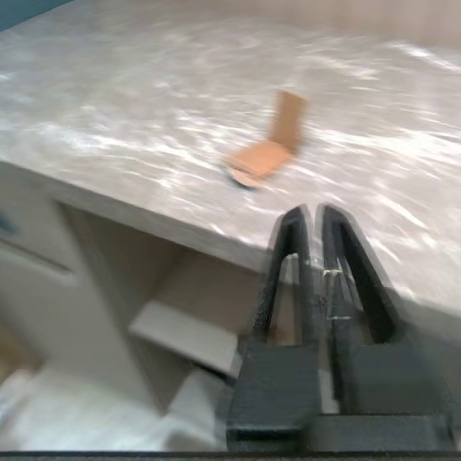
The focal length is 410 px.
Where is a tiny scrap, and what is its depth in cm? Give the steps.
Position in the image: (255, 161)
Endpoints: (240, 183), (306, 101)
Span in the image = sqrt((306 - 240)^2 + (183 - 101)^2) = 105 px
Actual span ≈ 10.9 cm
Distance from the camera = focal length * actual span / span in the image = 410 * 10.9 / 105 = 42.6 cm
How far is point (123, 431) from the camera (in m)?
1.04
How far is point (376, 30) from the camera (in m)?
0.68
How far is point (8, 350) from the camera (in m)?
1.09
